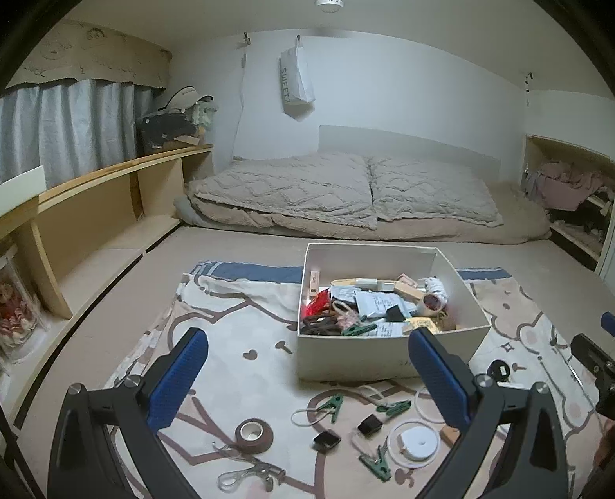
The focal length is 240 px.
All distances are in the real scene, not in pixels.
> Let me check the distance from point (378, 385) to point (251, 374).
Roughly 20.2 cm in a straight line.
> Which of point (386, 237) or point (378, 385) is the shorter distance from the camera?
Closer: point (378, 385)
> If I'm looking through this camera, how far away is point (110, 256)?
The camera is 58.5 cm from point (110, 256).
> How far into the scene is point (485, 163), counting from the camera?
Point (485, 163) sits about 108.7 cm away.
